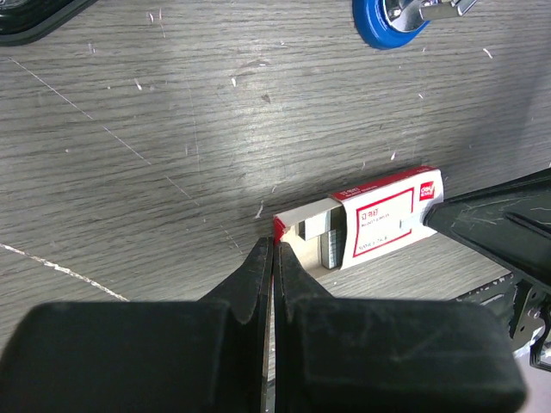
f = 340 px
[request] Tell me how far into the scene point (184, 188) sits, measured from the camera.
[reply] 137mm
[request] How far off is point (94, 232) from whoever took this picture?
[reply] 129mm
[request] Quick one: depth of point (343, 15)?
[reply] 138mm
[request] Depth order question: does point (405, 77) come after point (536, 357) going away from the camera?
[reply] no
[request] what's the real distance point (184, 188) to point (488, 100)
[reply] 180mm
